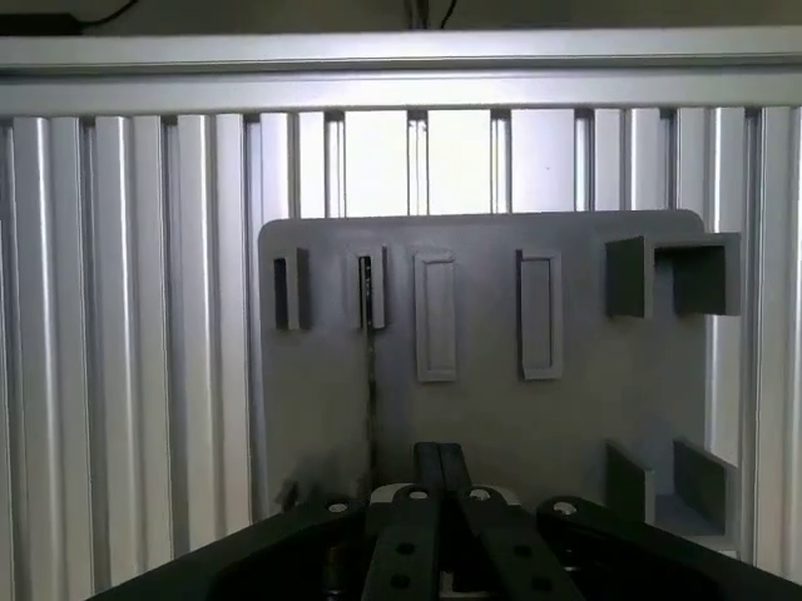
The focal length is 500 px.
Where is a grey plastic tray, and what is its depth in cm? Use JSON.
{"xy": [541, 337], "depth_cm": 22.1}
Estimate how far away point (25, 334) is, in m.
0.240
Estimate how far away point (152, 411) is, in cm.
24.0
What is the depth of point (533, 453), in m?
0.230
